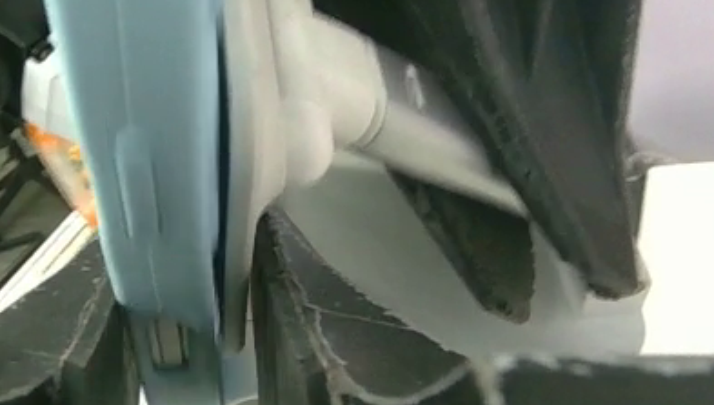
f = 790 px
The spot at column 180, row 115 appears at a camera distance of eight centimetres.
Of the spot at column 611, row 149 and the spot at column 202, row 307, the shallower in depth is the spot at column 202, row 307.
The distance from the spot at column 180, row 115 to the spot at column 202, row 307 is four centimetres.
From where the picture was taken, the spot at column 106, row 162 is about eight centimetres away.
From the viewpoint of this photo, the spot at column 271, row 396 is eleven centimetres away.
The camera sees the spot at column 446, row 44 at a depth of fourteen centimetres.
From where the picture was taken, the spot at column 431, row 124 is about fourteen centimetres away.
